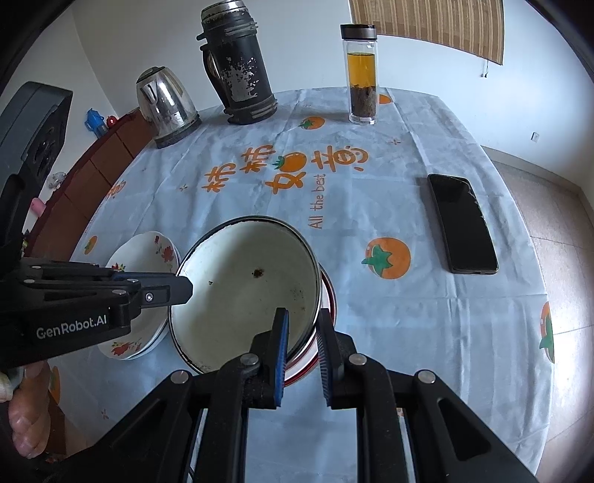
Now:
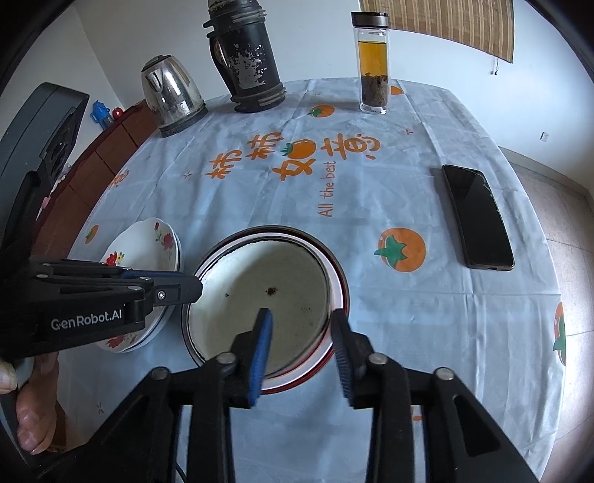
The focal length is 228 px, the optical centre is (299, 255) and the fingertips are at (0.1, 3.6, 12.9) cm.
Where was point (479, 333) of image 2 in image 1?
[462, 335]
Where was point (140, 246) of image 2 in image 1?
[141, 259]
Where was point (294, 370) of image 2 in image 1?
[289, 370]
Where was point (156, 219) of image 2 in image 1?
[155, 232]
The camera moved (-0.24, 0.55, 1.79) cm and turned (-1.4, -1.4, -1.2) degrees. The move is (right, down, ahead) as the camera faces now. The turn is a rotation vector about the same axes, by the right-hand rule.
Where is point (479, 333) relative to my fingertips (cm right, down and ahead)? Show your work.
In image 1: (462, 335)
Lens distortion: too large to triangulate
Depth by eye ≈ 15.9 cm
Right of the camera ≈ 17.3 cm
Down from the camera ≈ 7.5 cm
From the fingertips = (right, down, depth) - fingertips = (17.3, 7.5, 15.9) - (0.1, 3.6, 12.9) = (17.2, 3.9, 3.0) cm
Would the fingertips close on that exact spot? no
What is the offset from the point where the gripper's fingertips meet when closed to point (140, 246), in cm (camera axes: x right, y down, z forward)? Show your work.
In image 1: (141, 259)
Lens distortion: too large to triangulate
Depth by eye ≈ 25.7 cm
Right of the camera ≈ -21.8 cm
Down from the camera ≈ -1.2 cm
From the fingertips = (right, down, depth) - fingertips = (-21.8, -1.2, 25.7) - (0.1, 3.6, 12.9) = (-21.9, -4.8, 12.8) cm
Would the fingertips close on that exact spot? no
